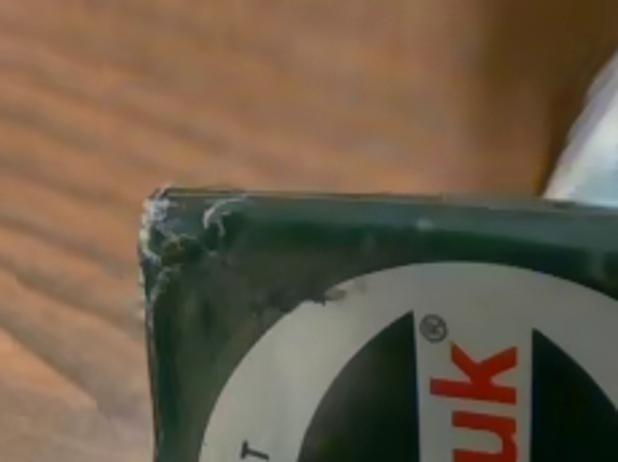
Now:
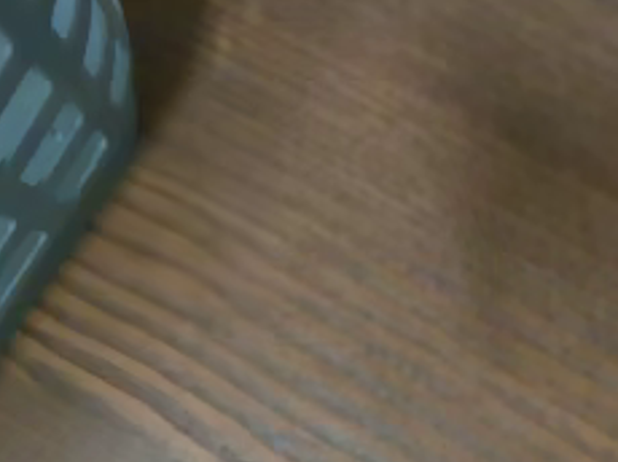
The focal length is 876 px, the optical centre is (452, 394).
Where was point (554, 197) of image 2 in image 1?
out of view
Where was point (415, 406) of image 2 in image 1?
[34, 163]
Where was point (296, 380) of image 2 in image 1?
out of view
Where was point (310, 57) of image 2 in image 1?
out of view
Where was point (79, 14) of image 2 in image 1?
out of view
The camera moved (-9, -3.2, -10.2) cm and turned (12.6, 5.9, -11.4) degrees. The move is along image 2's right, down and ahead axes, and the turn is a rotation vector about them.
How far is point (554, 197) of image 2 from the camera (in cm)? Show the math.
Same point in image 1: out of view, so can't triangulate
Depth ≈ 29.1 cm
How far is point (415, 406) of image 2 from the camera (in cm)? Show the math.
Same point in image 1: (34, 163)
Lens distortion: small
With the camera's turn undone = (34, 163) rotated by (-12.6, -5.9, 11.4) degrees = (-24, 266)
Shift in x = -24 - 415 = -439 px
Pixels from centre = -24 - 452 = -476 px
Depth = (focal length * move right - pixels from centre * move ahead) / shift = (876 * (-9) - (-476) * (-10.2)) / (-439) = (-7884 - 4855.2) / (-439) = -12739.2 / (-439) = 29.0 cm
